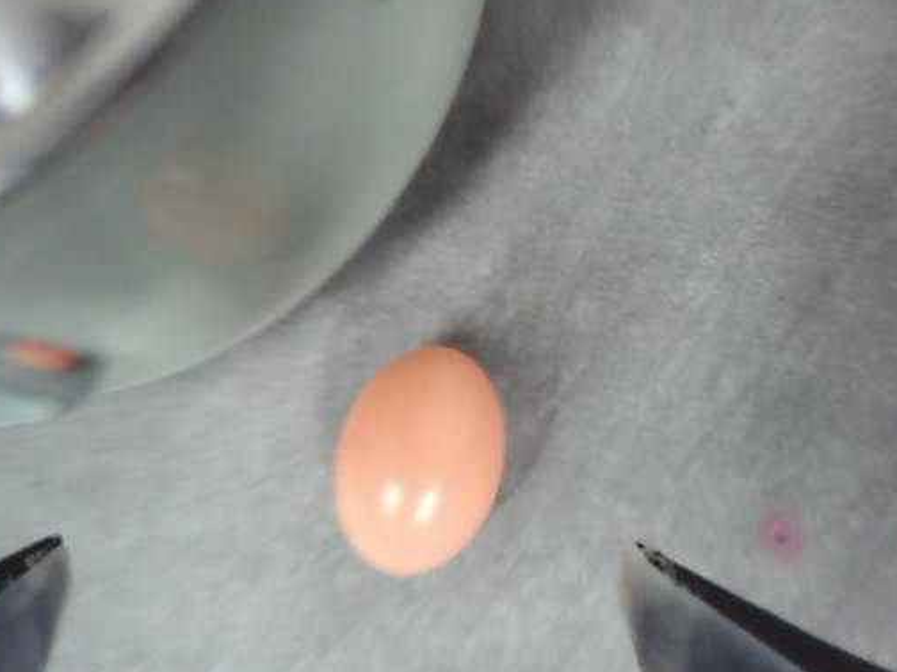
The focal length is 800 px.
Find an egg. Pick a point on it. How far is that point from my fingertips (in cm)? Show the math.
Where the fingertips would meet: pixel (360, 559), depth: about 13.4 cm
Egg: pixel (420, 459), depth: about 19.5 cm
Ahead = object depth - fingertip depth = 19.5 - 13.4 = 6.1 cm
Right of the fingertips: about 1.5 cm
Down from the fingertips: about -1.2 cm
Straight-line distance = sqrt(ahead^2 + right^2 + down^2) = sqrt(6.1^2 + 1.5^2 + (-1.2)^2) = 6.4 cm
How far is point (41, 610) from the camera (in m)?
0.116
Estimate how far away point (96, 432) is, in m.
0.253
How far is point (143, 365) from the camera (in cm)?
19.4
